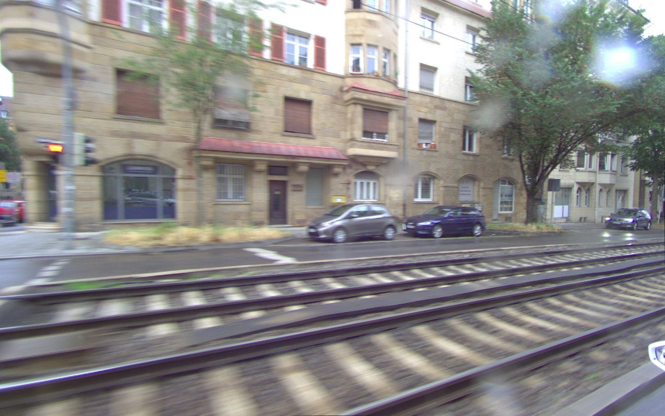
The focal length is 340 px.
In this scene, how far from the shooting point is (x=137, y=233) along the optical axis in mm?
10216

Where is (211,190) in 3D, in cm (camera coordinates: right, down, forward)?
(-550, -87, 1520)

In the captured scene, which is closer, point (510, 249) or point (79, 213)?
point (510, 249)

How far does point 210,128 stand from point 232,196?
3.06m

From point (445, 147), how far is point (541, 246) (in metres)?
10.9

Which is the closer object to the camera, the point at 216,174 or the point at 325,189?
the point at 216,174

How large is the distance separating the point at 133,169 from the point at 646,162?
132ft

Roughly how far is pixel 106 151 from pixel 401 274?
1207cm

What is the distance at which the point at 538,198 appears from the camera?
95.0 feet

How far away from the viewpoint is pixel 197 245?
10.4 meters

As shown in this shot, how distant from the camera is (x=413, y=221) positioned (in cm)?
1591

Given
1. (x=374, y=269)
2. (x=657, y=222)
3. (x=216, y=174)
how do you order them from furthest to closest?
(x=657, y=222) > (x=216, y=174) > (x=374, y=269)

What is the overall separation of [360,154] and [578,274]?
12.1 m

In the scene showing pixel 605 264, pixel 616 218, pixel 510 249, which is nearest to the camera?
pixel 605 264

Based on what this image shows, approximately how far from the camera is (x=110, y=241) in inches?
393

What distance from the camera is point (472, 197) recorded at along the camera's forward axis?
24.2 meters

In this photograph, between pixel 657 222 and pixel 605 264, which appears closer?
pixel 605 264

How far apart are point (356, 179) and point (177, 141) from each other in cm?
941

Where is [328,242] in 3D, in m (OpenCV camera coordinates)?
(-0.26, 1.14, 12.71)

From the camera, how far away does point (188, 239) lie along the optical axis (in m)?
10.4

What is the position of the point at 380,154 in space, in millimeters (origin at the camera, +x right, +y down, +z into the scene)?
(2536, -3010, 19165)

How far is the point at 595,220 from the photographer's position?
102 ft

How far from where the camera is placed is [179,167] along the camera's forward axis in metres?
14.3
